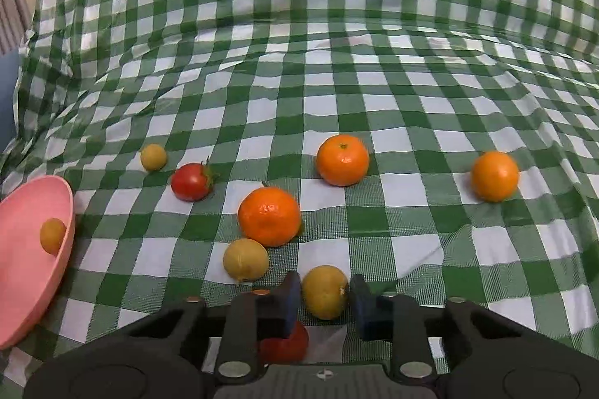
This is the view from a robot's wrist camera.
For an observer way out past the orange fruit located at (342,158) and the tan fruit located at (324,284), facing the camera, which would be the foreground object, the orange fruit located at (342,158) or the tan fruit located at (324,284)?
the orange fruit

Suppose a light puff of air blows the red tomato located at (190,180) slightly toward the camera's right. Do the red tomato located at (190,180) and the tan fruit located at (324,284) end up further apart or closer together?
closer together

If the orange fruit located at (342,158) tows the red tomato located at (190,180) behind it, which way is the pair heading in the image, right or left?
right

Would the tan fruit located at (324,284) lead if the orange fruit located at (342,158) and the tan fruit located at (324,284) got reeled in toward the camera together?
yes

